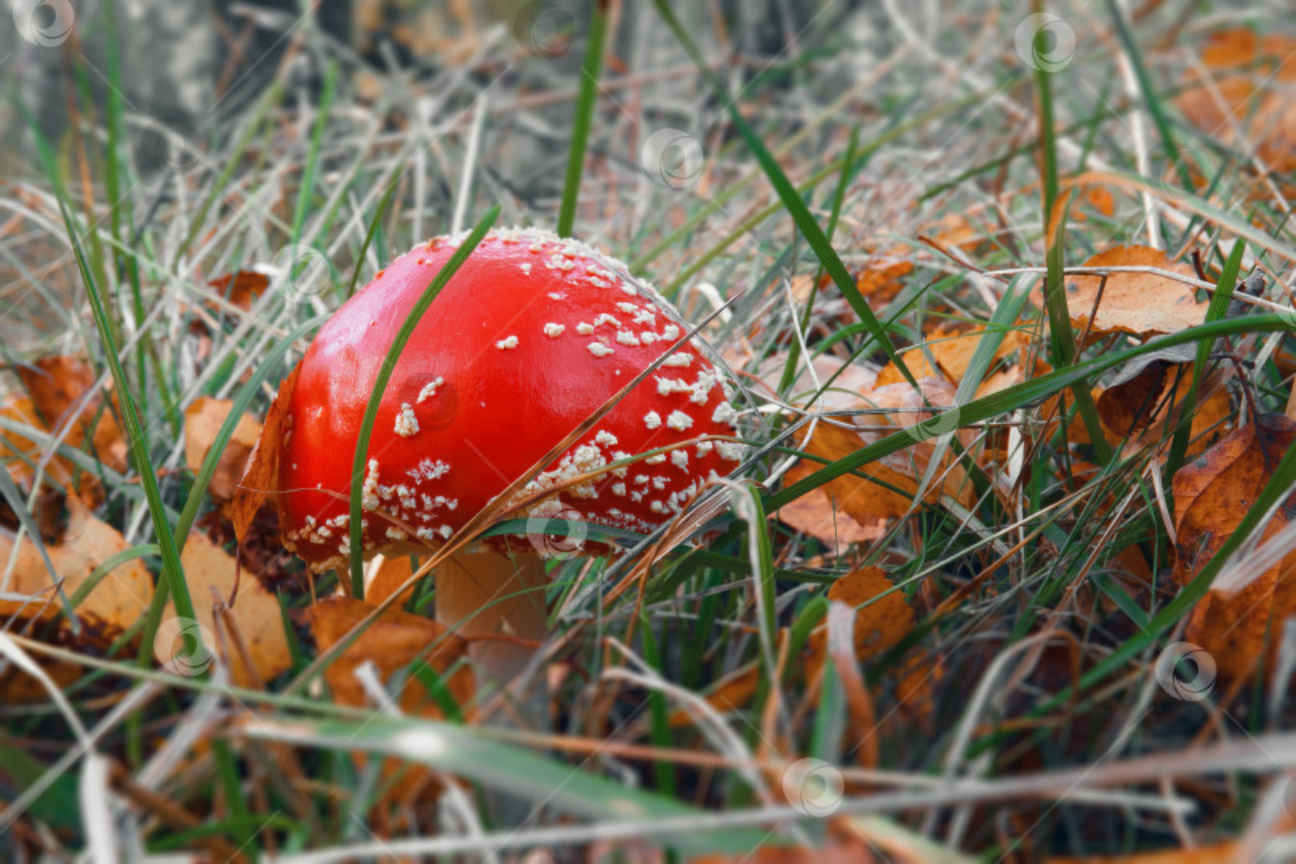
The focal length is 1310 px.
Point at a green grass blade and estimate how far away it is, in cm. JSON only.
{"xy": [133, 437], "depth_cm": 24.3}
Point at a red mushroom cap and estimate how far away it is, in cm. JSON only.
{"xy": [498, 399], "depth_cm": 24.7}
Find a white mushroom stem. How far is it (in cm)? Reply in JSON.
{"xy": [495, 608], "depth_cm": 29.0}
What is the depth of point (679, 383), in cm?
26.0
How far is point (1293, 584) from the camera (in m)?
0.231
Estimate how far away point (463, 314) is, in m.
0.253
